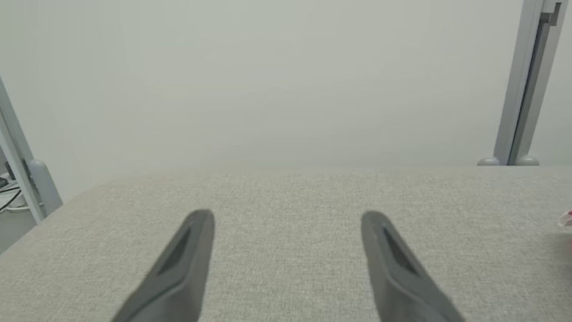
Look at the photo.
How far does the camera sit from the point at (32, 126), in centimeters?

Looks like 85 cm.

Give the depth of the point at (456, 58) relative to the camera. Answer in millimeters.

Close to 646 mm.

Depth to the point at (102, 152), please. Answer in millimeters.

847 mm or so.

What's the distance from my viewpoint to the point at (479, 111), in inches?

About 27 in from the camera.

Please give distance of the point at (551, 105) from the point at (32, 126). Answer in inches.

Best guess: 40 in.

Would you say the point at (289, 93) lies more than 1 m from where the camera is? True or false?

False.

